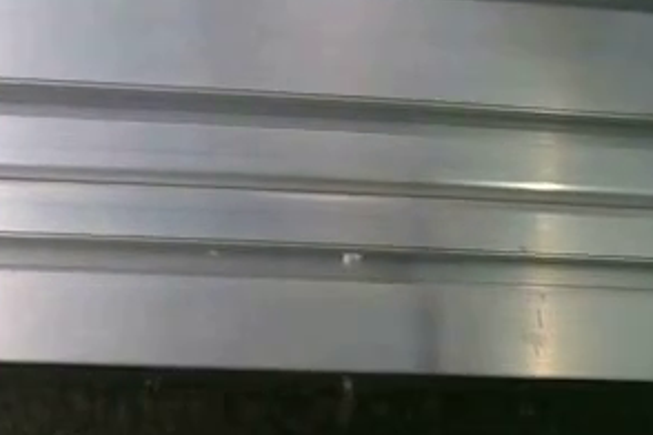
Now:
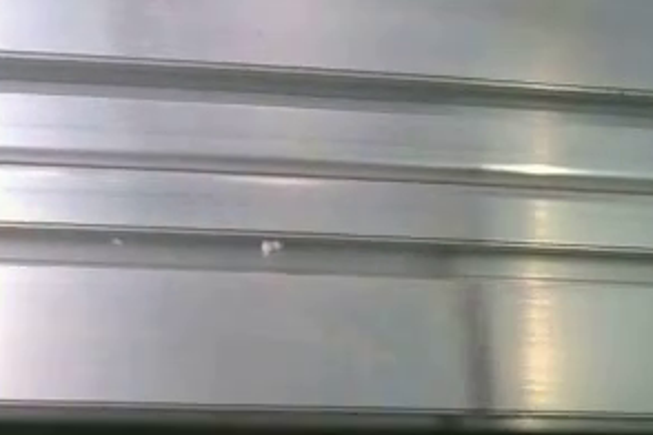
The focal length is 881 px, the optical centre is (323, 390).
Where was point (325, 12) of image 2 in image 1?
[396, 46]
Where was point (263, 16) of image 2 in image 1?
[341, 50]
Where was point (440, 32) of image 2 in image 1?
[498, 64]
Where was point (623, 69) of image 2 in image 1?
out of view
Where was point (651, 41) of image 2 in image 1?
out of view
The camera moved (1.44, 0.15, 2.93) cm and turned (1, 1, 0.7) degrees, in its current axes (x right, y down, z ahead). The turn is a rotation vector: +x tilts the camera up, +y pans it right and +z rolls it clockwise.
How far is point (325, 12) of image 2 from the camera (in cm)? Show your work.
Same point in image 1: (396, 46)
Lens distortion: small
With the camera's turn undone = (396, 46) rotated by (-1, -1, -0.7) degrees = (376, 63)
Parallax in x = 376 − 325 = 51 px
Pixels from centre = 376 − 323 = 53 px
Depth = (focal length × move right − pixels from centre × move ahead) / parallax = (881 × 1.44 − 53 × 2.93) / 51 = (1268.64 − 155.29) / 51 = 1113.35 / 51 = 21.8 cm
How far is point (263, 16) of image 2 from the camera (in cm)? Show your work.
Same point in image 1: (341, 50)
Lens distortion: small
With the camera's turn undone = (341, 50) rotated by (-1, -1, -0.7) degrees = (322, 68)
Parallax in x = 322 − 263 = 59 px
Pixels from centre = 322 − 323 = -1 px
Depth = (focal length × move right − pixels from centre × move ahead) / parallax = (881 × 1.44 − (-1) × 2.93) / 59 = (1268.64 − (-2.93)) / 59 = 1271.57 / 59 = 21.6 cm
